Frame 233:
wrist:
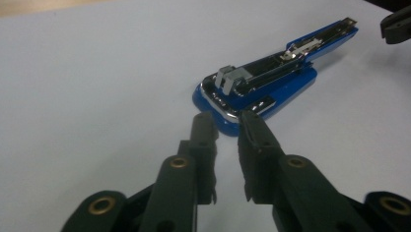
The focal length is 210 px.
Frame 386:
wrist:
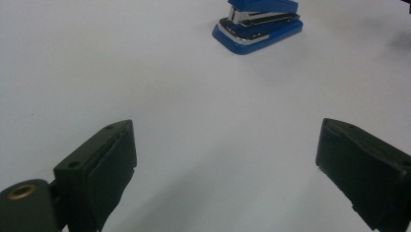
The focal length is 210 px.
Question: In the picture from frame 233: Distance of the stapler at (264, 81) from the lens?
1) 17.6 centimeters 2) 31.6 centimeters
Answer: 1

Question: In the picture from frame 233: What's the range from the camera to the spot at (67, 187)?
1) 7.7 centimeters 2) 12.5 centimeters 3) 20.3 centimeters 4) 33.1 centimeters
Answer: 2

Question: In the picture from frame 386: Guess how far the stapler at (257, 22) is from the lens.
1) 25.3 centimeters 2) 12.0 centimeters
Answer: 1

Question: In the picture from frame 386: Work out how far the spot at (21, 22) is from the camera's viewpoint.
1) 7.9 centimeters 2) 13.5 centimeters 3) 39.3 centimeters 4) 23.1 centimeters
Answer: 4

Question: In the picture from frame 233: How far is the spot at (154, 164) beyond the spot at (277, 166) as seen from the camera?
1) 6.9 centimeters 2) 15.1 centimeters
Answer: 1

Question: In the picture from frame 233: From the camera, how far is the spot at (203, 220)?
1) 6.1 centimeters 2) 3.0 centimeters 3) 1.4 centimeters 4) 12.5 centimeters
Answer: 4

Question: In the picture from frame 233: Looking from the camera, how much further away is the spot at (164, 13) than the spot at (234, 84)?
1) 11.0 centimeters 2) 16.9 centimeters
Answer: 1

